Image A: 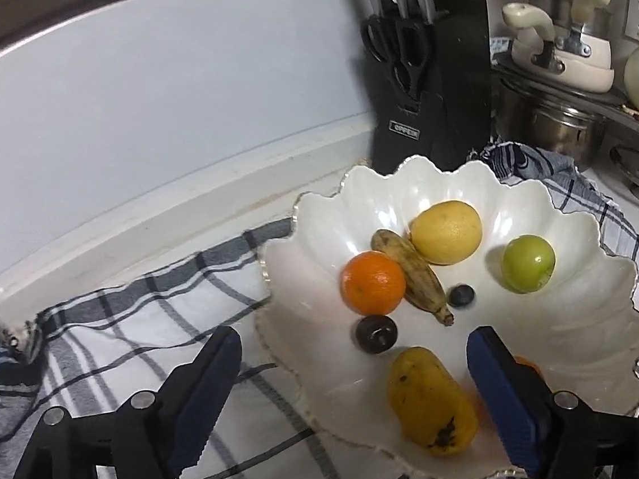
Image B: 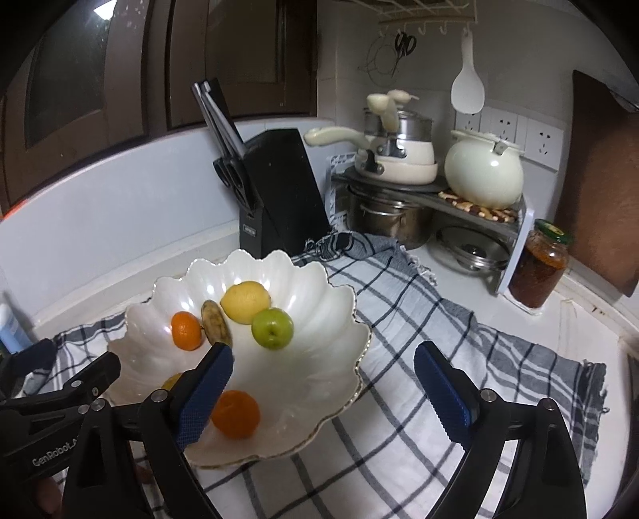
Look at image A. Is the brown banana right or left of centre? right
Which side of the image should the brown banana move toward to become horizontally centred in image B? right
